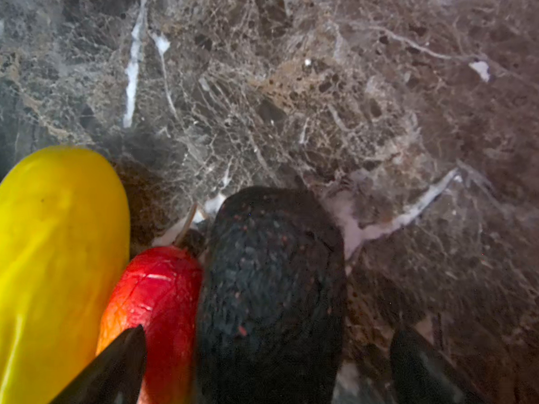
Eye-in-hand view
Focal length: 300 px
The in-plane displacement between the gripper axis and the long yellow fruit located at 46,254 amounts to 0.066 meters left and 0.023 meters up.
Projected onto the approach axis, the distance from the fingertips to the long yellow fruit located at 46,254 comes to 0.010 meters.
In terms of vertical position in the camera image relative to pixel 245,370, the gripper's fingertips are further up.
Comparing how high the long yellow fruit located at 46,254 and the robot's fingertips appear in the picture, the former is higher.
